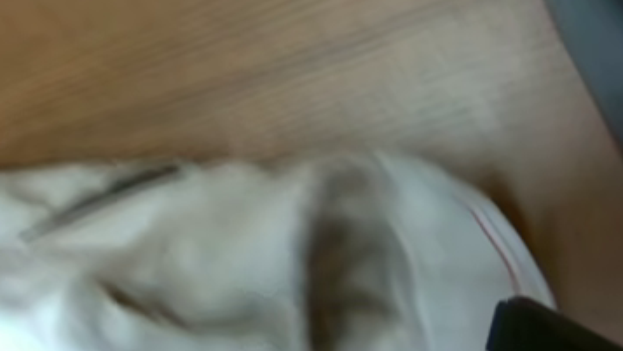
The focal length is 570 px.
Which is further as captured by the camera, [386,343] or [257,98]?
[257,98]

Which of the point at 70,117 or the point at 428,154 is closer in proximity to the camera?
the point at 428,154

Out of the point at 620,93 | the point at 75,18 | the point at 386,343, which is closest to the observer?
the point at 620,93

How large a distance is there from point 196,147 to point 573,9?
14.2 cm

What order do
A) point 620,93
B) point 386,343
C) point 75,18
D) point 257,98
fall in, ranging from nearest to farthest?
point 620,93
point 386,343
point 257,98
point 75,18

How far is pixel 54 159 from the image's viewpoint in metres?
0.254

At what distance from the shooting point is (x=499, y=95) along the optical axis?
19.7 centimetres

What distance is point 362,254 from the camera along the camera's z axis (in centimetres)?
19.6

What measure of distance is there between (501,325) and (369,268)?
9.7 cm

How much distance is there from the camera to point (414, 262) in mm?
193

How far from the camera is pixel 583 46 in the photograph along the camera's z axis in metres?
0.180

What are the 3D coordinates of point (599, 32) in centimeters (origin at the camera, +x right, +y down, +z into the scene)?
(8.2, -4.2, 17.3)

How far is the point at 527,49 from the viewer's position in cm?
19.4

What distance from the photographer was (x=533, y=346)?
90 mm

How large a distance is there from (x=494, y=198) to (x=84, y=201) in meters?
0.166

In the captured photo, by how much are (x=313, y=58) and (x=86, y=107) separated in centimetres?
11.0

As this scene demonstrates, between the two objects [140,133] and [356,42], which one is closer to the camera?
[356,42]

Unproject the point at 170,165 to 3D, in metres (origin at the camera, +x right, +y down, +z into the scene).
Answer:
(-0.060, -0.004, 0.235)

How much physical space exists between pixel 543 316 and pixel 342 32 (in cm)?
14.4

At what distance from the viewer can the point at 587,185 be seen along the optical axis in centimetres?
19.1

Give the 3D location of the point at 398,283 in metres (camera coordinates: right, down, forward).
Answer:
(0.027, 0.034, 0.195)

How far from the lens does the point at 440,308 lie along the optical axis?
19.3 centimetres

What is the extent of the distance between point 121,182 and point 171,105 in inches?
1.63
